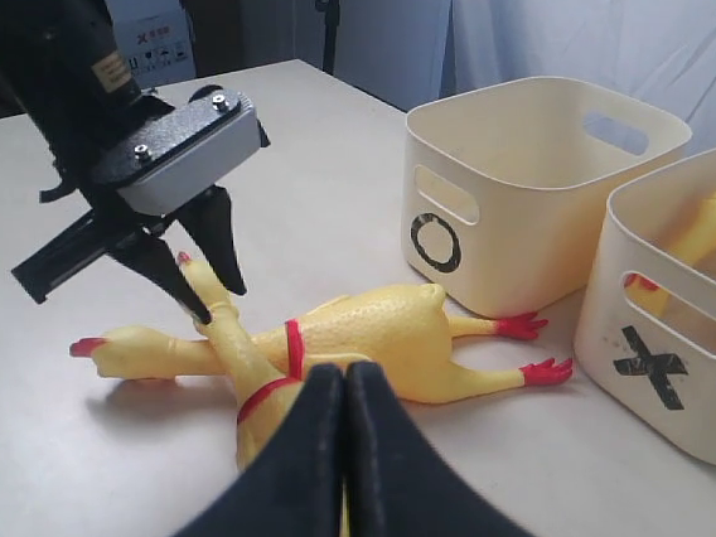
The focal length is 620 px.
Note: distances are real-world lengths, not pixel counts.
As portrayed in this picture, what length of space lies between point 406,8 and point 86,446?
47.24 inches

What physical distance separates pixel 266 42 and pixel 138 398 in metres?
1.745

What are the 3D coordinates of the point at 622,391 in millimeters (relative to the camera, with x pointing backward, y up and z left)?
(-478, -92, -198)

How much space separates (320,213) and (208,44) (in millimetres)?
1519

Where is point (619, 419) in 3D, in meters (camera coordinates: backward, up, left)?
(-0.478, -0.112, -0.195)

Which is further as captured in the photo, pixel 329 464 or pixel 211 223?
pixel 211 223

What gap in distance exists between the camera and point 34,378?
18.84 inches

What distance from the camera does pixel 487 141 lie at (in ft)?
2.152

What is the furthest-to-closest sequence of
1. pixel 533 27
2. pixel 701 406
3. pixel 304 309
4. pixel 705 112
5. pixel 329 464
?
pixel 533 27, pixel 705 112, pixel 304 309, pixel 701 406, pixel 329 464

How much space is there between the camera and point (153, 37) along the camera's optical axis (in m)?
1.683

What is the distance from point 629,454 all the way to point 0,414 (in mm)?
449

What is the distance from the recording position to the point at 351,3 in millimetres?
1526

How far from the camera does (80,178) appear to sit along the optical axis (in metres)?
0.298

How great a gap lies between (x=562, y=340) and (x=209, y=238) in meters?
0.334

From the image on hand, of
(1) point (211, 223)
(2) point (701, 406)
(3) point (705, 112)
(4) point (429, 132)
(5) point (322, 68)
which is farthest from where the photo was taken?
(5) point (322, 68)

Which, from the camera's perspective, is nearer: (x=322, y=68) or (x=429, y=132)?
(x=429, y=132)

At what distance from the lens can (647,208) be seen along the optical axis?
0.504m

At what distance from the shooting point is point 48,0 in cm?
25.7

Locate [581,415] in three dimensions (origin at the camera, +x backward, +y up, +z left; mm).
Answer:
(-479, -110, -168)

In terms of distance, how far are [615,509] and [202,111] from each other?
0.357 metres

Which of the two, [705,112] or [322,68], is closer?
[705,112]

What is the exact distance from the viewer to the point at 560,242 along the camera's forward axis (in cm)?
51.0

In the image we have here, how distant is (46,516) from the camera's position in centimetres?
39.1
